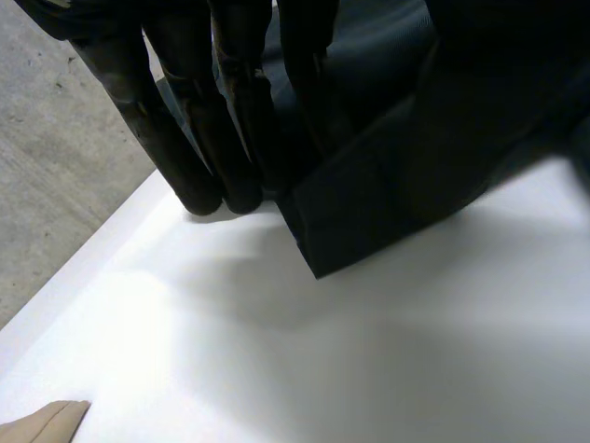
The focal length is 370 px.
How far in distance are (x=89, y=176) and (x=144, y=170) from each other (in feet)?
0.244

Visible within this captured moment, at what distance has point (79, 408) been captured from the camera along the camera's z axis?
0.537ft

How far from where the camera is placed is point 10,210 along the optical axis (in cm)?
41.6

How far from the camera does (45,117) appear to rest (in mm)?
444

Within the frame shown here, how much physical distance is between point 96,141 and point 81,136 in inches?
0.71

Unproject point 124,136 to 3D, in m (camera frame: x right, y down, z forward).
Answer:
(-0.237, -0.118, 0.508)

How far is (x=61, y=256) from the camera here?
446 millimetres

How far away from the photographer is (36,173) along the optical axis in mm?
435

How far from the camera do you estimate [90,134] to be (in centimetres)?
47.9

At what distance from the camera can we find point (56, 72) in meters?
0.455

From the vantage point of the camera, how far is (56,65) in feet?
1.495

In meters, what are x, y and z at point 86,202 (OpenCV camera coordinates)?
(-0.269, -0.024, 0.470)

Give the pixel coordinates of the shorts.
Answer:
(371, 201)

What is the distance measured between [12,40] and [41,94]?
0.204 ft
